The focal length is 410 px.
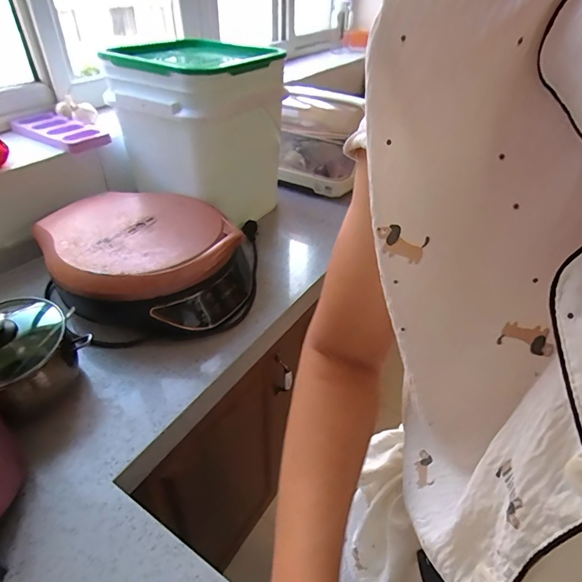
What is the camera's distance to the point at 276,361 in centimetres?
86.7

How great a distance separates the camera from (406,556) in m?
0.353

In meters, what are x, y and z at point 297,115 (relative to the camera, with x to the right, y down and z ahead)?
(0.021, -0.538, 1.264)

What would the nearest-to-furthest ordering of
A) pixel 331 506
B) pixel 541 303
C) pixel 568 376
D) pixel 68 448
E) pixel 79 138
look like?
pixel 568 376
pixel 541 303
pixel 331 506
pixel 68 448
pixel 79 138

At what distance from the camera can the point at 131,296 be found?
65.4 cm

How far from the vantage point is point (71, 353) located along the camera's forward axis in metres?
0.585

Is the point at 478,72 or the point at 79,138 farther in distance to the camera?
the point at 79,138

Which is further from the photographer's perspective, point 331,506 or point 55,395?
point 55,395

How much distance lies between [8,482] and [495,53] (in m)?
0.618

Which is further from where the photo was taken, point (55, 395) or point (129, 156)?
point (129, 156)

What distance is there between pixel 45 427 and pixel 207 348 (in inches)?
9.98

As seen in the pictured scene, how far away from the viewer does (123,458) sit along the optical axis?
54.0cm

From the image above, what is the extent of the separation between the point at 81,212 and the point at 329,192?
0.618 metres

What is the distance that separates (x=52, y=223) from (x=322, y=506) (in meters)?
0.723

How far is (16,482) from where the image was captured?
501 millimetres

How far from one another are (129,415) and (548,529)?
546 mm

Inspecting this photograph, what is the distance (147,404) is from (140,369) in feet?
0.239

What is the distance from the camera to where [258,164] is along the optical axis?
0.935 meters

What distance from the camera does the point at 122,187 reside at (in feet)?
3.338

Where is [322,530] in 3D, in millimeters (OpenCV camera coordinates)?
(22, 166, 285)

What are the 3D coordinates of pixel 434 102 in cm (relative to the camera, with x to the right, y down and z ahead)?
(6.4, -8.4, 18.3)

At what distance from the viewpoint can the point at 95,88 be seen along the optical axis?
1.061 meters

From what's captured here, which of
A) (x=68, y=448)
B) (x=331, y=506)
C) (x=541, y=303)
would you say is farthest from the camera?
(x=68, y=448)
